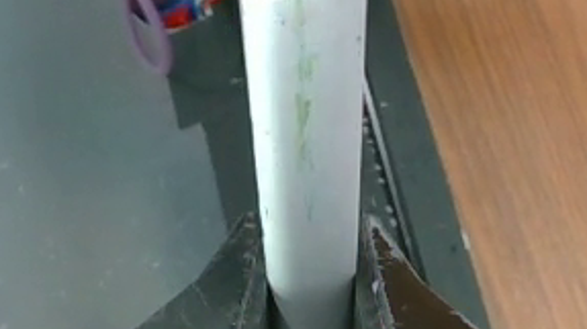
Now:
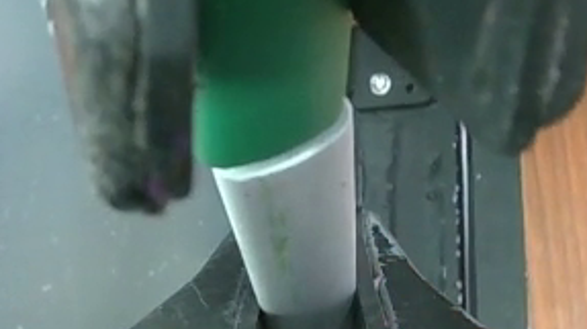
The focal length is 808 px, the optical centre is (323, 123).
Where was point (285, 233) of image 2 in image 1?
moved
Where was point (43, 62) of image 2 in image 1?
out of view
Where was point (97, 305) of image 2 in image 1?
out of view
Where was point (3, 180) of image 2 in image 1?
out of view
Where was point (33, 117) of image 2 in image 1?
out of view
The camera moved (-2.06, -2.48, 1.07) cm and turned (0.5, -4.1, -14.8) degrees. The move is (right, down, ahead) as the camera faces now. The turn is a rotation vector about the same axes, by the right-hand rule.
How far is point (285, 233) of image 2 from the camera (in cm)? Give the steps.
Match in image 1: it moved, so can't triangulate
Estimated depth ≈ 8.8 cm
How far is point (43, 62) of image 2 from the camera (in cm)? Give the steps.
Match in image 1: out of view, so can't triangulate
Estimated depth ≈ 64.7 cm
